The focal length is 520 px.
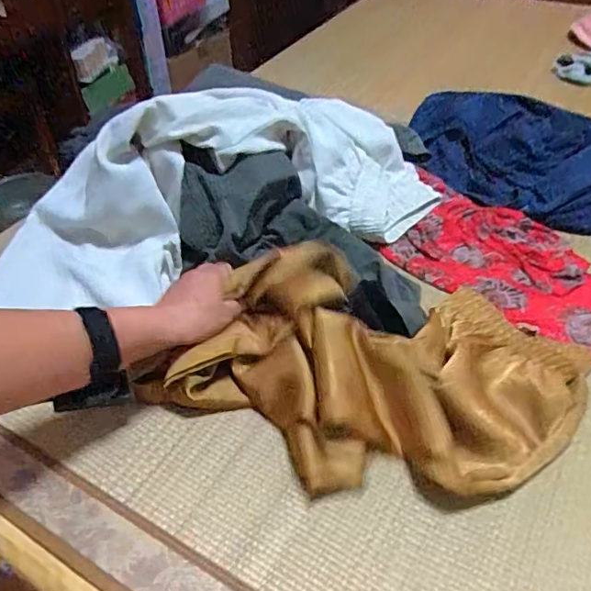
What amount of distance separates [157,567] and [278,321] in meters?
0.258

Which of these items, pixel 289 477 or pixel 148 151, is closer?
pixel 289 477

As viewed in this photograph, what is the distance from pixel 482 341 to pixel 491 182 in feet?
1.190

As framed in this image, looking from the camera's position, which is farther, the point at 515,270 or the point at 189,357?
the point at 515,270

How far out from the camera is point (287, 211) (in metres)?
0.679

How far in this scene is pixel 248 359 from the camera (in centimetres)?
52.9

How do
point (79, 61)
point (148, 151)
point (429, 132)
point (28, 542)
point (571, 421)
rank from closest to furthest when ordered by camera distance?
point (28, 542) < point (571, 421) < point (148, 151) < point (429, 132) < point (79, 61)

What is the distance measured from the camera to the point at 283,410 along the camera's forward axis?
0.509 metres

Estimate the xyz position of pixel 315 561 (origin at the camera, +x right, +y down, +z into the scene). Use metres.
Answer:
(0.016, 0.220, 0.418)

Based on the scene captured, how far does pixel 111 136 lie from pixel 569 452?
24.60 inches

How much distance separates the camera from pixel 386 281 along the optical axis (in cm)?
60.0

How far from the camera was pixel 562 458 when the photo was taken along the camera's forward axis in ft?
1.574

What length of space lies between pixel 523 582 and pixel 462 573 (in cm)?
4.6

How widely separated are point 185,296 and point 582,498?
40.1 centimetres

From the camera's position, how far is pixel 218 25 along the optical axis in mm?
1949

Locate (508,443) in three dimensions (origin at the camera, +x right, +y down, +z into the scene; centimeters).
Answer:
(19.3, 13.6, 47.9)

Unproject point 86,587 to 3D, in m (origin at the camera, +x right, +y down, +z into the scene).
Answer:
(-0.169, 0.237, 0.396)

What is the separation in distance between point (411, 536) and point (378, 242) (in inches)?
15.62

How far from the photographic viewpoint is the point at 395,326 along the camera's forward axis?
0.584m

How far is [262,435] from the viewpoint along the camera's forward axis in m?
0.505

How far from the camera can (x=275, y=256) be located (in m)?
0.571

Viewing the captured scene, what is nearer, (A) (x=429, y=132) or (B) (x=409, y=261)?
(B) (x=409, y=261)

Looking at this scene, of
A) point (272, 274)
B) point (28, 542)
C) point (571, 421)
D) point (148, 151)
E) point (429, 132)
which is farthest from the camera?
point (429, 132)
